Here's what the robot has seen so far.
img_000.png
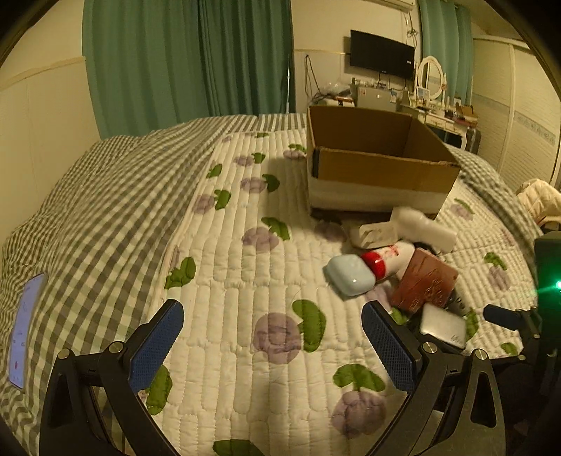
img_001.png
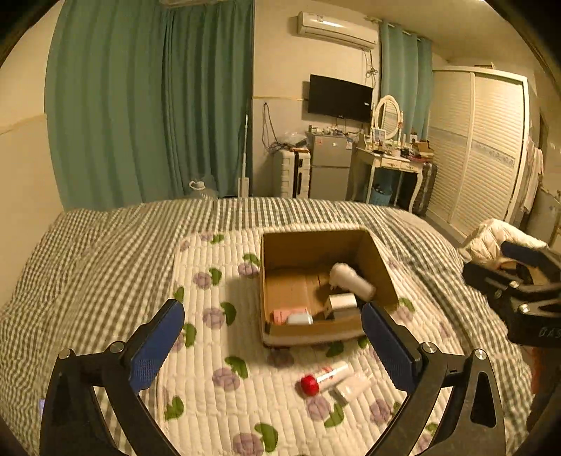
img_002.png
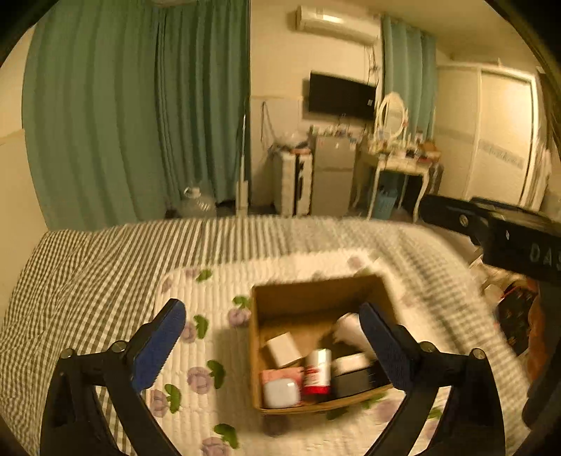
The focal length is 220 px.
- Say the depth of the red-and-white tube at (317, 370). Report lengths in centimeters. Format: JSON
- {"answer_cm": 28.6}
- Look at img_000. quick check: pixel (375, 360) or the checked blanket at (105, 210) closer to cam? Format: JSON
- {"answer": "pixel (375, 360)"}
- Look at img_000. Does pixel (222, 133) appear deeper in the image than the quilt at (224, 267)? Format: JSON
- {"answer": true}
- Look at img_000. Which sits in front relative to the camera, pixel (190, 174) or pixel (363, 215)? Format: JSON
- {"answer": "pixel (363, 215)"}
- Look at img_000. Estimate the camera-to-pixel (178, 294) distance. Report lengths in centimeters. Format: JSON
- {"answer_cm": 19.7}
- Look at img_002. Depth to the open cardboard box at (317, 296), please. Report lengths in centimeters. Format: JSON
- {"answer_cm": 35.5}
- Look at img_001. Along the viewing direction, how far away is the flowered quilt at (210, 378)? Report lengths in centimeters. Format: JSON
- {"answer_cm": 27.2}
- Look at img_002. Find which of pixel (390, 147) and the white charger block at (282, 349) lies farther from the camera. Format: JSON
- {"answer": "pixel (390, 147)"}
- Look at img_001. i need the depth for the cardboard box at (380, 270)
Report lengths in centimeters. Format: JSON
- {"answer_cm": 36.4}
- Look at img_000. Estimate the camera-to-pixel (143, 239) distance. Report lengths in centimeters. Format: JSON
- {"answer_cm": 21.4}
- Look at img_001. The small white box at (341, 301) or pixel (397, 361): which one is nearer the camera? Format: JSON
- {"answer": "pixel (397, 361)"}
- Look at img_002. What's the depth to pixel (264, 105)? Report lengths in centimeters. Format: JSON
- {"answer_cm": 181.8}
